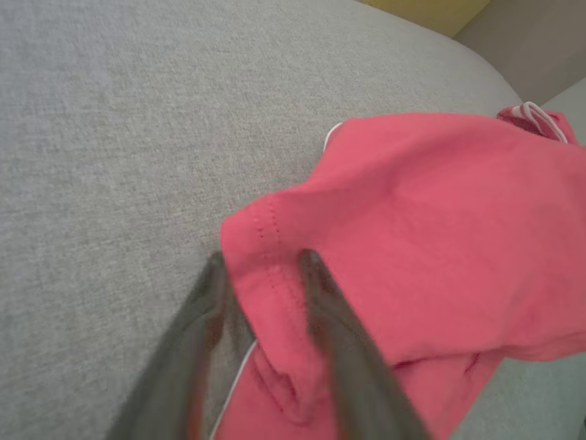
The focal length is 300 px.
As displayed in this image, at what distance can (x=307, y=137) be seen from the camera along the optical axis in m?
0.164

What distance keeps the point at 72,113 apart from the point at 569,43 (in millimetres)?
774

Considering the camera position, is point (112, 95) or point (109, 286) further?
point (112, 95)

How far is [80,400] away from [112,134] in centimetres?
9.1

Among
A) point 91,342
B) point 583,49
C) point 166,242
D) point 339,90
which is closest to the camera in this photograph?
point 91,342

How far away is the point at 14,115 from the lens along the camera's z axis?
93mm

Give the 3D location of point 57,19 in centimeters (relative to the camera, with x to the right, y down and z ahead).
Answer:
(-10.2, -8.8, 11.9)

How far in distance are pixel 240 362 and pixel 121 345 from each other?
0.042 m

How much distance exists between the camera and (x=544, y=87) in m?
0.648

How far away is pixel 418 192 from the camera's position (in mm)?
140

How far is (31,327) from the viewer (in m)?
0.074

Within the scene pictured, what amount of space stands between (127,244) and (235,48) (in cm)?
13.0

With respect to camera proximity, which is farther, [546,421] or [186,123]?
[546,421]

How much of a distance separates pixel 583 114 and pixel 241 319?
972 mm

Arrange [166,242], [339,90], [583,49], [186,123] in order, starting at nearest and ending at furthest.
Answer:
[166,242] → [186,123] → [339,90] → [583,49]

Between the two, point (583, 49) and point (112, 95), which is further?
point (583, 49)

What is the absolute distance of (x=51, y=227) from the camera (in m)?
0.086

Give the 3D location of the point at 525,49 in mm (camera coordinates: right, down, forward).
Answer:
(441, -324, 599)

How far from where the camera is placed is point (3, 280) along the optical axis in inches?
2.94

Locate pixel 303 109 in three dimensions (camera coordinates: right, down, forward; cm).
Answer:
(0.5, -6.3, 17.3)

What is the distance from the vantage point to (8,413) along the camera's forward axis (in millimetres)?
65

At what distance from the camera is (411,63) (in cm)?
29.1
